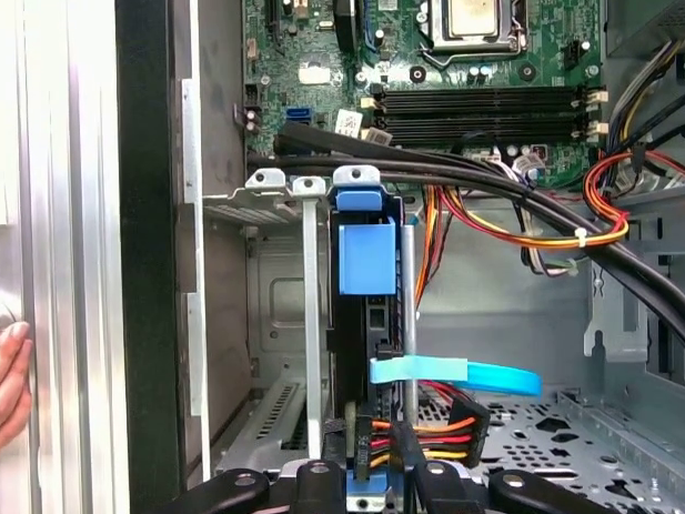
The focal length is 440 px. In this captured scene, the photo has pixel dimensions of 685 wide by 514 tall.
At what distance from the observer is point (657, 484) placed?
194 mm

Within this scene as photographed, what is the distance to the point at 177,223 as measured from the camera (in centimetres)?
15.1

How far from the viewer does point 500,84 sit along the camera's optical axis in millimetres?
300

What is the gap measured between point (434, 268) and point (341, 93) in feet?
0.454

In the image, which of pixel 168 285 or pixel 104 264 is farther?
pixel 104 264

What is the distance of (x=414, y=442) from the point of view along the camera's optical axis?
130 millimetres

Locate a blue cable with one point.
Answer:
(476, 376)

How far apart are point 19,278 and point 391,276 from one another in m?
0.311

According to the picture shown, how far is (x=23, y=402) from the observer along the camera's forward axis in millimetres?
318

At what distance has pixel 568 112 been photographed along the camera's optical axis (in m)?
0.293

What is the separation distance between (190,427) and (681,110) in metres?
0.364

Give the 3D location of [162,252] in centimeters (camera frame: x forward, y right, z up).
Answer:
(14.9, -6.1, 0.1)

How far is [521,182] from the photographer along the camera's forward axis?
9.56 inches

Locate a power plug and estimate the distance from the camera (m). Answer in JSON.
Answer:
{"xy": [464, 430], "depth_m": 0.168}

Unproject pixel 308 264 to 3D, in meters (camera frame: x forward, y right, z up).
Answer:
(0.168, -0.013, -0.003)

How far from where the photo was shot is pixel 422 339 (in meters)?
0.318

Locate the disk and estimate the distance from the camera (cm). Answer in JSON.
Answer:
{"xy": [368, 265], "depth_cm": 16.3}

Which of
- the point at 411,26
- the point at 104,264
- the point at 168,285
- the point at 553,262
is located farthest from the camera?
the point at 104,264

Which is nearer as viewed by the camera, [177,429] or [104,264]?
[177,429]

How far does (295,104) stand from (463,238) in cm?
15.1
